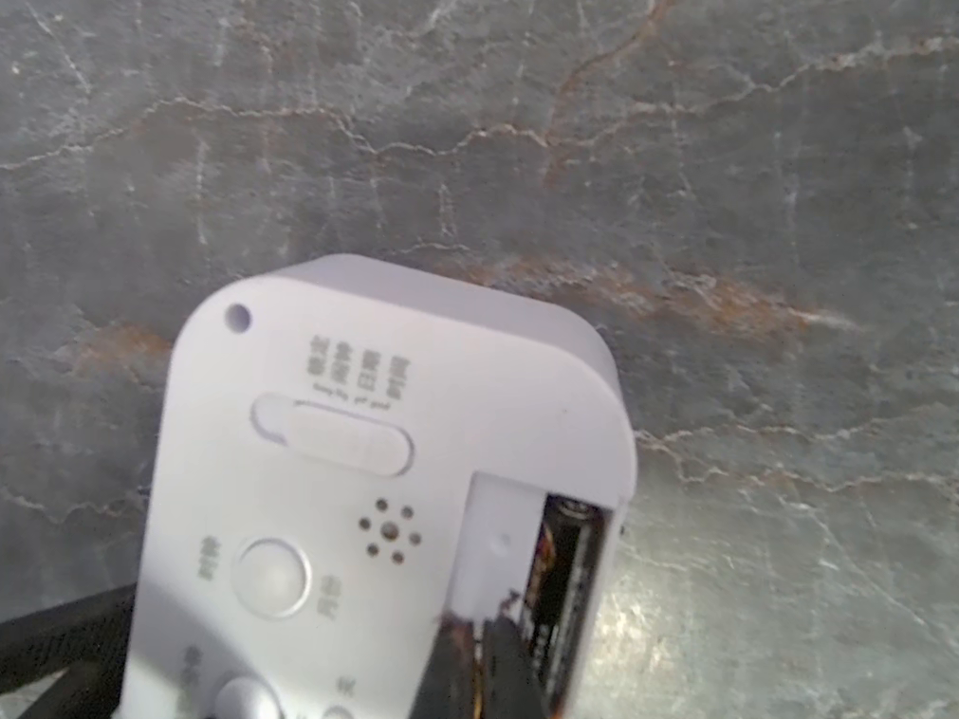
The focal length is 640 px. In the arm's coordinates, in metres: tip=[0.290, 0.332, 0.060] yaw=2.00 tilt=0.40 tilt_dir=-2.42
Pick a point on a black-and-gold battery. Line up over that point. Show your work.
Black-and-gold battery: pixel (564, 582)
Spot straight below the gripper: (500, 517)
Offset right in the image ~ 0.013 m
Offset up in the image ~ 0.009 m (measured parallel to the ground, though from here the point appears below the landing spot)
Image right, in the arm's axes = (cos(yaw), sin(yaw)) = (cos(2.00), sin(2.00)) = (-0.416, 0.909)
Image up, in the arm's axes = (-sin(yaw), cos(yaw)) = (-0.909, -0.416)
Move = offset right * image right + offset up * image up = 0.013 * (-0.416, 0.909) + 0.009 * (-0.909, -0.416) = (-0.014, 0.008) m
New position = tip + move = (0.290, 0.332) + (-0.014, 0.008) = (0.276, 0.340) m
Length of the move = sqrt((-0.014)**2 + 0.008**2) = 0.016 m
Lined up before moving (within 0.02 m)? 0.016 < 0.02, so yes
